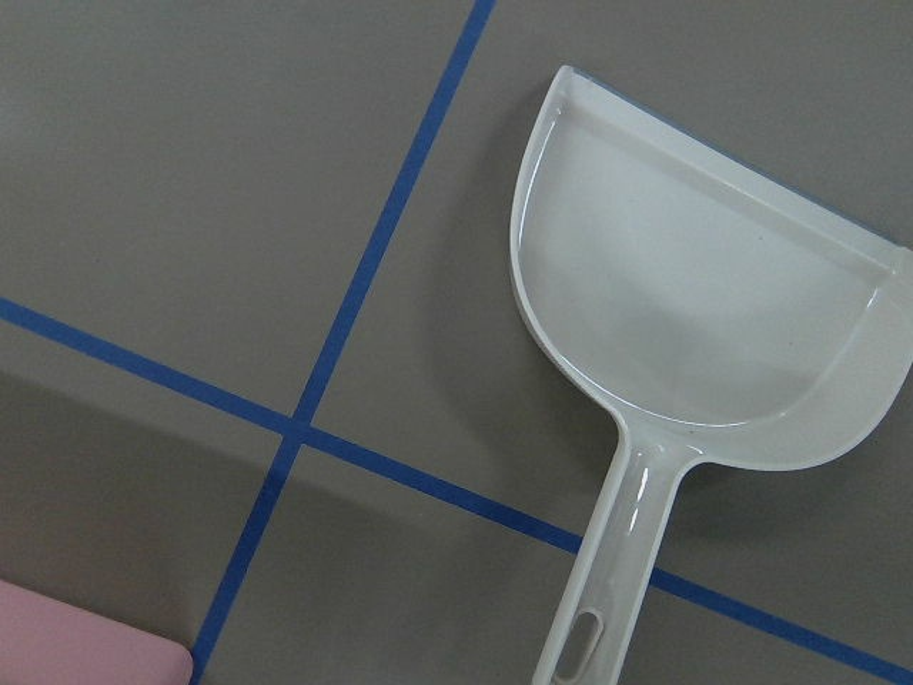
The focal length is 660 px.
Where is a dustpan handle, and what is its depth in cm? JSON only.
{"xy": [597, 617], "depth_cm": 30.2}
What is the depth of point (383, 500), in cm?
35.4
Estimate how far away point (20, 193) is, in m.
0.341
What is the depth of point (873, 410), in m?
0.370
